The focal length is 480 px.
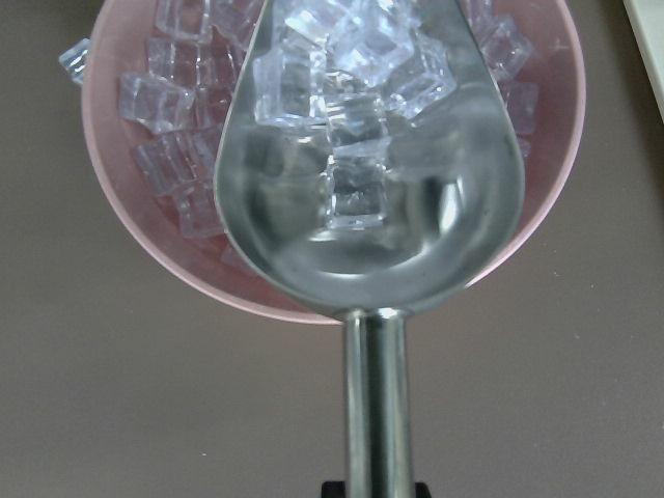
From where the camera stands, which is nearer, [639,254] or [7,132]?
[639,254]

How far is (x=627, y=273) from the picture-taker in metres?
0.269

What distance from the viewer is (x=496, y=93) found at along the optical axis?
0.625 feet

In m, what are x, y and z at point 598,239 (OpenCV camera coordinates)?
(0.151, -0.005, 0.273)

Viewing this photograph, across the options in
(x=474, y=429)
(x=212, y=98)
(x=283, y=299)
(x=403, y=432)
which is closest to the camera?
(x=403, y=432)

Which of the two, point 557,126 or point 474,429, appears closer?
point 557,126

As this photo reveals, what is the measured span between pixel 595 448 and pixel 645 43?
240 millimetres

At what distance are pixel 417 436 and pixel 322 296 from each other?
0.144 metres

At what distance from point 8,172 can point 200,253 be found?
0.166 metres

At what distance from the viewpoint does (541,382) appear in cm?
25.9

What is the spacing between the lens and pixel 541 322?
26.5 centimetres

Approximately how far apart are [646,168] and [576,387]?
0.135 meters

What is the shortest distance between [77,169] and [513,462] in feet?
0.975

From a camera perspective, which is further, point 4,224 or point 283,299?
point 4,224

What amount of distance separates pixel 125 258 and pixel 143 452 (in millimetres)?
107

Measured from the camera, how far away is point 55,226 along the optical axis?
0.281 m

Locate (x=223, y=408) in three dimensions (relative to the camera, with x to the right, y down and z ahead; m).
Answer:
(-0.059, 0.087, 0.259)

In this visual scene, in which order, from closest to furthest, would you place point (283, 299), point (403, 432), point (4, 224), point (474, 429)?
point (403, 432), point (283, 299), point (474, 429), point (4, 224)

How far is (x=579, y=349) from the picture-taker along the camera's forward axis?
262 millimetres

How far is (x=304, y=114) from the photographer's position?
0.589 feet

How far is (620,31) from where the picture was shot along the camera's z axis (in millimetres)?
298

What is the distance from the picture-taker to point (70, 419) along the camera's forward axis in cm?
26.0

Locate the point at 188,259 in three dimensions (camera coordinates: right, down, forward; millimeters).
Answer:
(-58, 5, 191)
